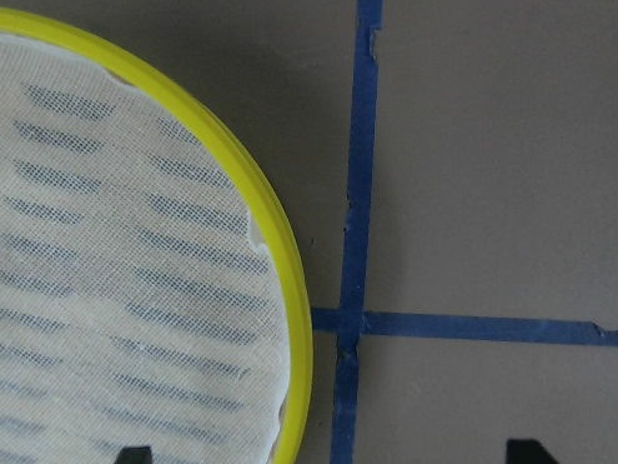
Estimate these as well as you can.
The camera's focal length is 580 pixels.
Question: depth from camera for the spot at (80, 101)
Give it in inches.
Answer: 8in.

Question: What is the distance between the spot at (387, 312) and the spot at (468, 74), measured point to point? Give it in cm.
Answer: 10cm

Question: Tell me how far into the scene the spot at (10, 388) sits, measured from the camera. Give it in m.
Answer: Close to 0.22m.

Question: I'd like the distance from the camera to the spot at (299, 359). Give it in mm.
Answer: It's roughly 186mm from the lens.

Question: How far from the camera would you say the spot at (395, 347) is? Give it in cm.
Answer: 25cm or so.

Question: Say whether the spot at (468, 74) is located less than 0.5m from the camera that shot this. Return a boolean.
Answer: true

